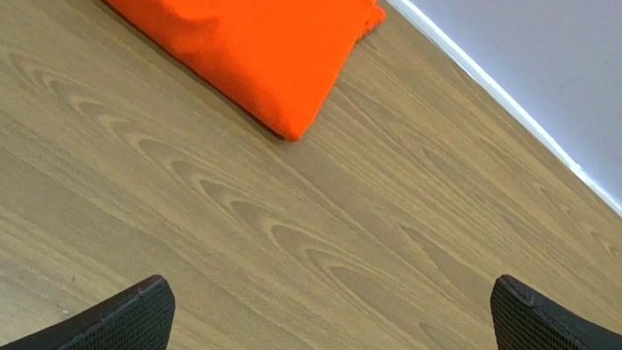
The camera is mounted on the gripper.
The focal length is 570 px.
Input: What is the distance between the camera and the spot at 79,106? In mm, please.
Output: approx. 396 mm
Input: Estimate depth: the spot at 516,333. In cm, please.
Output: approx. 12.4 cm
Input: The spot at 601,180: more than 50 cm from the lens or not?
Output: yes
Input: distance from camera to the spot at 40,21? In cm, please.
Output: approx. 40.8 cm
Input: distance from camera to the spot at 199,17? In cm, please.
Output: approx. 42.5 cm
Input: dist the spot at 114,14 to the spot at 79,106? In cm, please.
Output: approx. 8.5 cm
